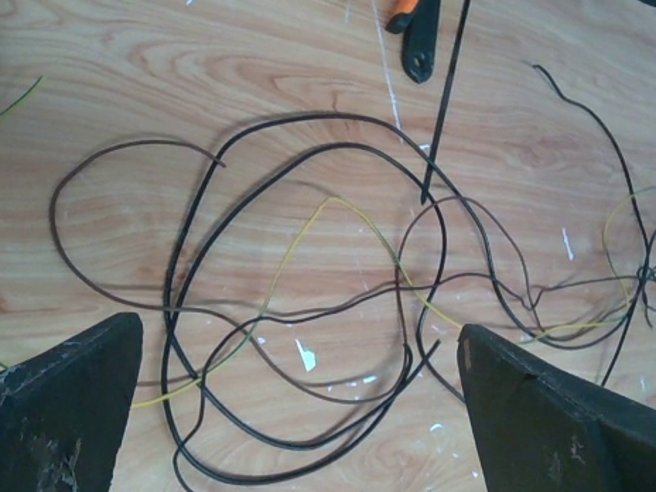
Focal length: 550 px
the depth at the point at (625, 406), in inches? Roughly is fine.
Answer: about 4 inches
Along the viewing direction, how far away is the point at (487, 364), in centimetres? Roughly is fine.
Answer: about 13 centimetres
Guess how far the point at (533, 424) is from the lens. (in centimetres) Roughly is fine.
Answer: about 10 centimetres
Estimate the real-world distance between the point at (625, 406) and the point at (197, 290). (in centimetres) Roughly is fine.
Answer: about 20 centimetres
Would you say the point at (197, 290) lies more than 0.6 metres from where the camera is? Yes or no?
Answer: no
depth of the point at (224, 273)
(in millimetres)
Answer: about 264 millimetres
